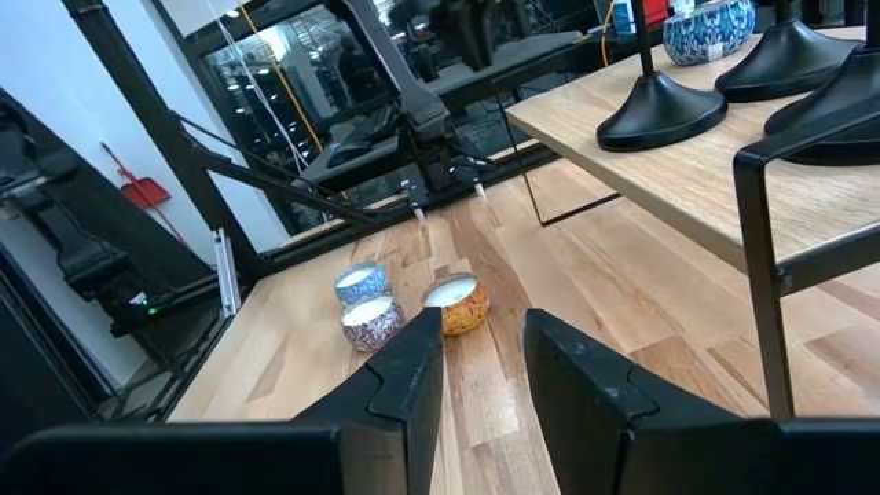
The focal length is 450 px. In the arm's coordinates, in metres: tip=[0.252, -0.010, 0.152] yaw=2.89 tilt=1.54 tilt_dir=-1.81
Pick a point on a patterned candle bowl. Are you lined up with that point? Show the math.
Patterned candle bowl: pixel (457, 294)
Where the gripper would land if it went straight down: below the picture
Error right in the picture ≈ -0.054 m
Error up in the picture ≈ 0.269 m
Picture right, in the arm's axes = (cos(yaw), sin(yaw)) = (cos(2.89), sin(2.89)) = (-0.969, 0.249)
Picture up, in the arm's axes = (-sin(yaw), cos(yaw)) = (-0.249, -0.969)
Move = error right × picture right + error up × picture up = -0.054 × (-0.969, 0.249) + 0.269 × (-0.249, -0.969) = (-0.015, -0.274) m
New position = tip + move = (0.252, -0.010) + (-0.015, -0.274) = (0.237, -0.284) m
Distance to move = √((-0.015)² + (-0.274)²) = 0.274 m
Lined up (within 0.02 m)? 0.274 ≥ 0.02, so no
